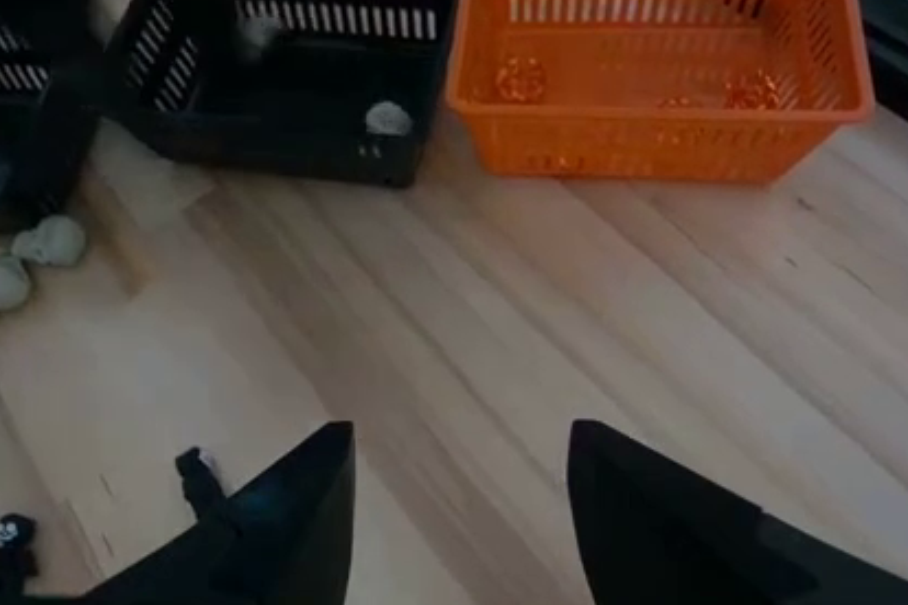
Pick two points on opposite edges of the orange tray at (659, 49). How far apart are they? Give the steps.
Physical size ≈ 15.3 cm
Opposite edges: (452, 56), (867, 56)
Apparent size = 867 - 452 = 415 px
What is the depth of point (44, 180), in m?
0.334
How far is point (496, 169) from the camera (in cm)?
32.2
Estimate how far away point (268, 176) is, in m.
0.348
